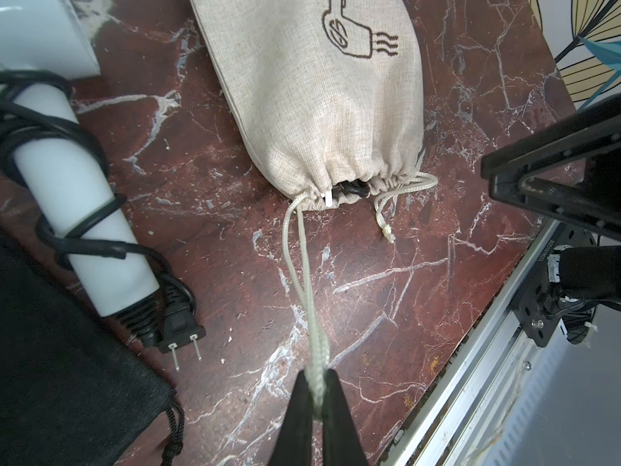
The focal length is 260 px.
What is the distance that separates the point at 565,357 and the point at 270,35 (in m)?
0.496

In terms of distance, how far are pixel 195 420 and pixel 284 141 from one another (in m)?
0.194

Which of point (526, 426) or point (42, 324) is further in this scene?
point (526, 426)

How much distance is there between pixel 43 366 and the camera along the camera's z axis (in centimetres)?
16.1

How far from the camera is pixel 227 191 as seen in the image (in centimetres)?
21.3

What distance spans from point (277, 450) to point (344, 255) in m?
0.189

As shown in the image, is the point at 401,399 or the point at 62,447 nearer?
the point at 62,447

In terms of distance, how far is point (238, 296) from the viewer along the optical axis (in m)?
0.209

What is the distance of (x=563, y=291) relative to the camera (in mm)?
327

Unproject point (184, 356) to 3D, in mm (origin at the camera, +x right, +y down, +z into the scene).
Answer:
(-91, 84, 192)

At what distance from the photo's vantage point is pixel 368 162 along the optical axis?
0.603 feet

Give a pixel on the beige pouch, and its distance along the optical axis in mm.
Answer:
[327, 101], 161 mm

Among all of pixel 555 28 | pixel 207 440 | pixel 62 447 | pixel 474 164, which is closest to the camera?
pixel 62 447

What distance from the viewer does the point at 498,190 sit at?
0.140m

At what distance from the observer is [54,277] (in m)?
0.170

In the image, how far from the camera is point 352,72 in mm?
174

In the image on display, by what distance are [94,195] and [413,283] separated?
0.883 ft

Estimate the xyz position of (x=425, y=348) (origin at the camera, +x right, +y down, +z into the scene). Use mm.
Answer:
(120, 112, 270)
